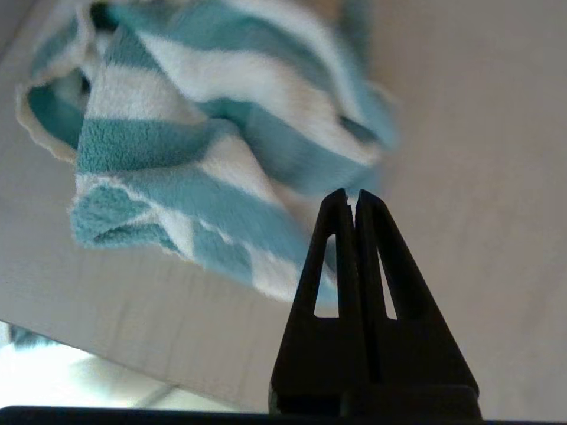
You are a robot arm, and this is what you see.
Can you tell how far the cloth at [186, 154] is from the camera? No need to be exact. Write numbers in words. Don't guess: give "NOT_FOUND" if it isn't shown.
eight inches

